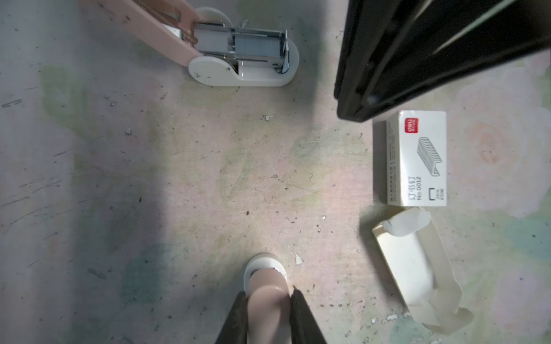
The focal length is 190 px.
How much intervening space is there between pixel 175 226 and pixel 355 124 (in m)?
0.13

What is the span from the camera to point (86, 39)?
0.399ft

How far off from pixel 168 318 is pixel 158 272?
0.03 meters

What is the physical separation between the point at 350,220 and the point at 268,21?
0.446 ft

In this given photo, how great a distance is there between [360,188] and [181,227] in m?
0.12

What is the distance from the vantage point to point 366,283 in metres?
0.13

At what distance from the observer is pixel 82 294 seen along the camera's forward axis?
121mm

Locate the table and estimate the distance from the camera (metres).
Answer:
(178, 178), 0.124 metres

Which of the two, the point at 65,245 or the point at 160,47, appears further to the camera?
the point at 65,245

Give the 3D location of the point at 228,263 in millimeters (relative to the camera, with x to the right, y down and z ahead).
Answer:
(-26, 47, 126)

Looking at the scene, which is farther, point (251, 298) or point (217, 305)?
point (217, 305)

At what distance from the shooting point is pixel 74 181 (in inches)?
4.76

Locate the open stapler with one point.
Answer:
(241, 74)

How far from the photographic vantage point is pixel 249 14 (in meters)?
0.13

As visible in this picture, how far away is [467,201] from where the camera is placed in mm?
135

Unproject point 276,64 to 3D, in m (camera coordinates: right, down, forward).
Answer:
(0.005, -0.066, 0.112)

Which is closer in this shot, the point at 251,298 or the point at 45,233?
the point at 251,298

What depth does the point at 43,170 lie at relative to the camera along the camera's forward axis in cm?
12.0

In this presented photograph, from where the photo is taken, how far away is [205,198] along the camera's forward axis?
125 mm
